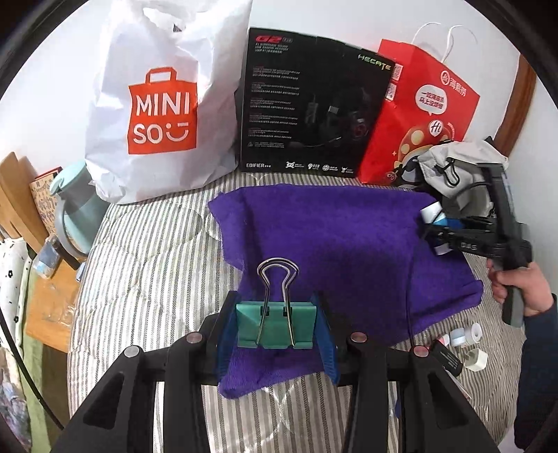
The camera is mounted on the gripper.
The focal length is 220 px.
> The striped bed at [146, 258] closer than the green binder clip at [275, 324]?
Nope
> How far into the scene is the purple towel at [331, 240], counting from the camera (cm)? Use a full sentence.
The purple towel at [331, 240] has a depth from the camera of 27.0 centimeters.
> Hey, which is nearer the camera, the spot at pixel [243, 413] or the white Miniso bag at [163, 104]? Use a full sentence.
Comparing how far the spot at pixel [243, 413] and the white Miniso bag at [163, 104] are from the camera, the nearer is the spot at pixel [243, 413].
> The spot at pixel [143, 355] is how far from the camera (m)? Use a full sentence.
Seen from the camera, the spot at pixel [143, 355] lies at a depth of 0.058 meters.
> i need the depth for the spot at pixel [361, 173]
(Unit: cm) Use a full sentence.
In this image, the depth of the spot at pixel [361, 173] is roughly 37.1 centimeters.
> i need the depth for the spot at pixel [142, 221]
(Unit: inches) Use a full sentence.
Along the camera's viewing axis, the spot at pixel [142, 221] is 10.3 inches out.
